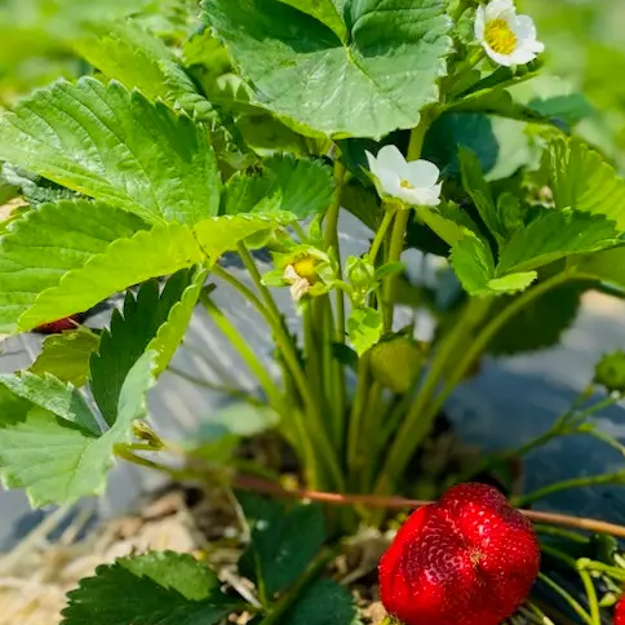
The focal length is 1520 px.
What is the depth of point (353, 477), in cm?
47.9
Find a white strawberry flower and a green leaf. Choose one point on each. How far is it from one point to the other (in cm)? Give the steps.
White strawberry flower: pixel (404, 177), depth ≈ 37.2 cm
Green leaf: pixel (109, 265), depth ≈ 35.4 cm
Offset in the image plane ≈ 7.1 cm
Depth offset = 37.2 - 35.4 = 1.8 cm
Total distance = √(offset in the image plane² + depth offset²) = √(7.1² + 1.8²) = 7.3 cm
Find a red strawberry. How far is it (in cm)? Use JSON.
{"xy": [460, 564], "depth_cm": 39.7}
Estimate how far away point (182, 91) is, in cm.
40.9
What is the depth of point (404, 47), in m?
0.38
